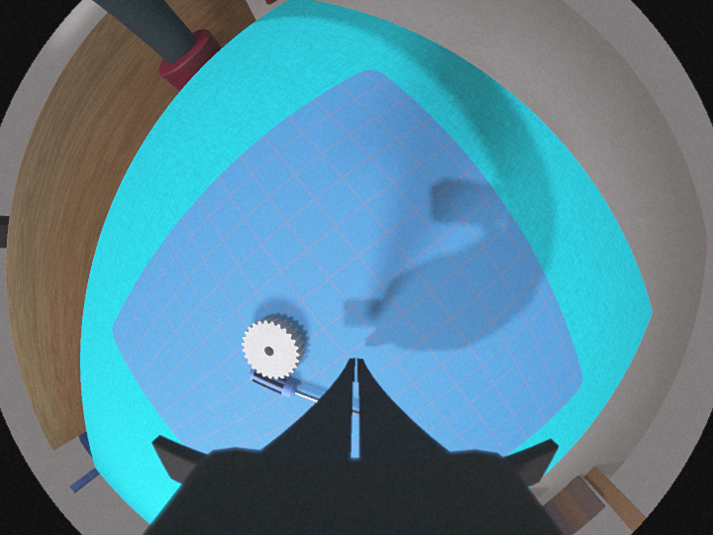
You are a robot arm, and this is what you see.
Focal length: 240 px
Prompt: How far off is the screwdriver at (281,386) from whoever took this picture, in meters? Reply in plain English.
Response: Relative to the camera, the screwdriver at (281,386) sits at a depth of 0.167 meters.

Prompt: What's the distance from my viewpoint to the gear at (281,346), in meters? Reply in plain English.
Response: Seen from the camera, the gear at (281,346) lies at a depth of 0.164 meters.

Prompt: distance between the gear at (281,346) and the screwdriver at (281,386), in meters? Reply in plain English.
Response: Measured point to point, the gear at (281,346) and the screwdriver at (281,386) are 0.037 meters apart.

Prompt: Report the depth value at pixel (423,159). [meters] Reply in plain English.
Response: The distance between the camera and pixel (423,159) comes out to 0.169 meters.

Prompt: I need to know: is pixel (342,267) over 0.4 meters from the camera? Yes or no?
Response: no

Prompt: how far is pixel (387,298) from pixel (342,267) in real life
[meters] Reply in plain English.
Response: The real-world distance between pixel (342,267) and pixel (387,298) is approximately 0.041 meters.

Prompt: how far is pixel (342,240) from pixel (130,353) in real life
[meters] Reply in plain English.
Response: As the crow flies, pixel (130,353) to pixel (342,240) is 0.311 meters.

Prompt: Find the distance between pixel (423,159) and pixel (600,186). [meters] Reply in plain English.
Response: The distance separating pixel (423,159) and pixel (600,186) is roughly 1.695 meters.

